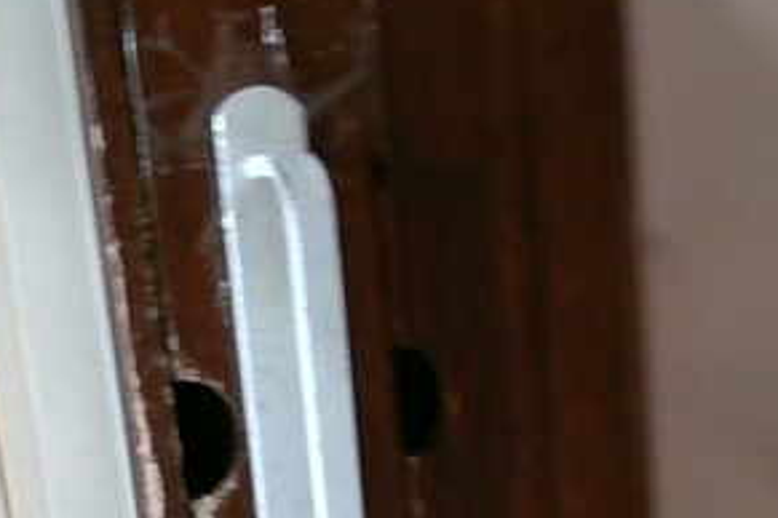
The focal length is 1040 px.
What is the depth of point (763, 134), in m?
0.35
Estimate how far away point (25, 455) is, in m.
0.33
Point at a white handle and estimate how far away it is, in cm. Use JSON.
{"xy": [274, 185], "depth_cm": 32.7}
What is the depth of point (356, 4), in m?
0.34
